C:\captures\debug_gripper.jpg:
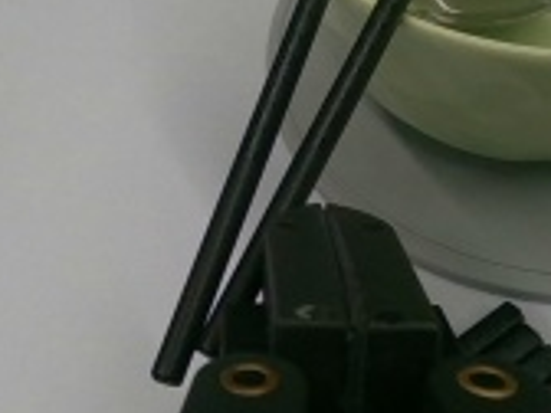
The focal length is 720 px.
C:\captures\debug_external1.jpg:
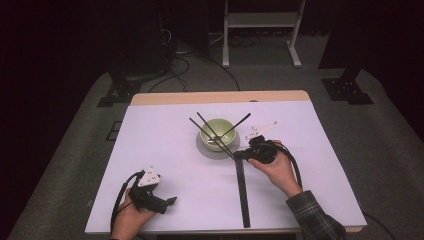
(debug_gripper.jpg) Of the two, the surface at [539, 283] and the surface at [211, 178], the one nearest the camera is the surface at [539, 283].
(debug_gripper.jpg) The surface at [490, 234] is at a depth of 17.5 cm.
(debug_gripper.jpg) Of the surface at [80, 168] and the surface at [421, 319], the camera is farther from the surface at [80, 168].
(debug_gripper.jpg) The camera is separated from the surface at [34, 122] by 21.6 cm.
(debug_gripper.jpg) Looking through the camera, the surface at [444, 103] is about 14.5 cm away.
